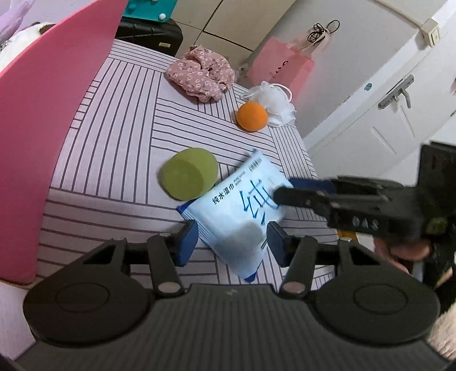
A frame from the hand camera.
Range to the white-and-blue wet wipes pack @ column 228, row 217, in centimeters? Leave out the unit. 17.3
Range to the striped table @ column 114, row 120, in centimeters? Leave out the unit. 17.8
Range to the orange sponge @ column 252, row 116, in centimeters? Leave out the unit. 27.3
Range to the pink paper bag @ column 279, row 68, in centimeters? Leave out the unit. 84.4
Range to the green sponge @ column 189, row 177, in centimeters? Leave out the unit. 16.0
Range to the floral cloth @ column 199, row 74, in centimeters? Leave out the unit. 24.0
